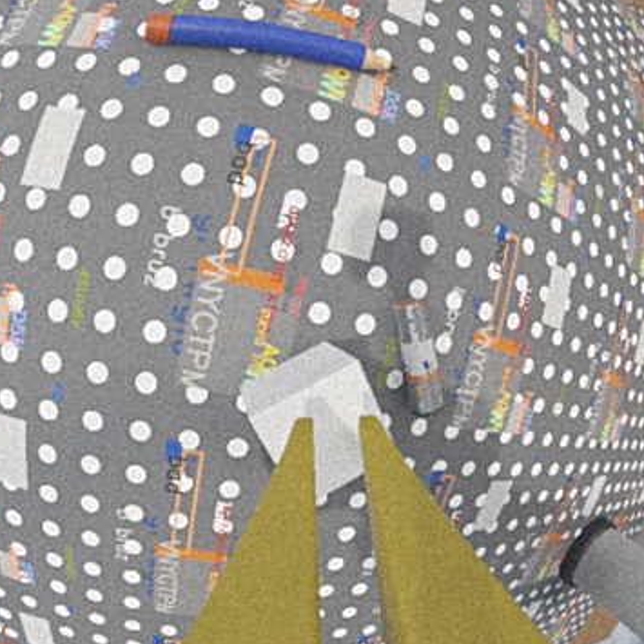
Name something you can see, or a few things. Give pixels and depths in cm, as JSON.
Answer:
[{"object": "battery", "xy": [418, 356], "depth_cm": 20.0}, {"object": "cube", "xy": [320, 396], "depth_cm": 15.1}, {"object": "marker", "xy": [262, 39], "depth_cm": 15.9}]

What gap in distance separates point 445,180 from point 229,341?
0.506 feet

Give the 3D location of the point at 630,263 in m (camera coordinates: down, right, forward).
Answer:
(-0.059, 0.289, 0.278)

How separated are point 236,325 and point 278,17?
0.179 m

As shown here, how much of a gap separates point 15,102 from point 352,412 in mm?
239

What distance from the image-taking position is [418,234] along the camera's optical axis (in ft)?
0.690

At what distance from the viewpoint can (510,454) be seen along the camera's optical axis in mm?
254

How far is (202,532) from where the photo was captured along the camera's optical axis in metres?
0.194

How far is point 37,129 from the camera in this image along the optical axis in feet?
0.475

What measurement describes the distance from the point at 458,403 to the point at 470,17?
0.909 ft

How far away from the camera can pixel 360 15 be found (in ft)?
0.606

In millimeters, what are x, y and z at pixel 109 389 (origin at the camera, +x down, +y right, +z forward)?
(33, -107, 172)

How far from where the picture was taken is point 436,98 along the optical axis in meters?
0.204

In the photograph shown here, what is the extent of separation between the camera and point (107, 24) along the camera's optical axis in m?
0.146

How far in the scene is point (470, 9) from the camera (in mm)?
205
